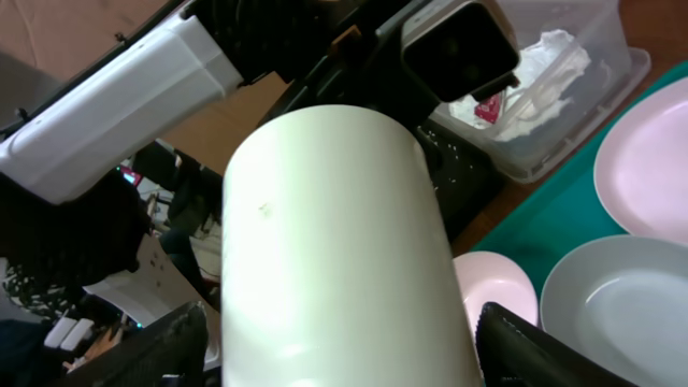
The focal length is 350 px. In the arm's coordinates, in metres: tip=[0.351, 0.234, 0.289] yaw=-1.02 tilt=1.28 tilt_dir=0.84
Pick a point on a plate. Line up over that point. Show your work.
Plate: pixel (641, 161)
Going straight down, the gripper lands at: (339, 319)
Gap right in the picture ≈ 0.116 m
Gap up in the picture ≈ 0.206 m
Picture right, in the arm's axes = (cos(yaw), sin(yaw)) = (cos(-1.02), sin(-1.02)) = (0.523, -0.852)
Picture up, in the arm's axes = (-sin(yaw), cos(yaw)) = (0.852, 0.523)
Move = gap right · picture right + gap up · picture up = 0.116 · (0.523, -0.852) + 0.206 · (0.852, 0.523) = (0.236, 0.009) m
New position = tip + move = (0.351, 0.234) + (0.236, 0.009) = (0.587, 0.243) m
Distance to move = √(0.236² + 0.009²) = 0.236 m
Lined up already (within 0.02 m)? 0.236 ≥ 0.02, so no
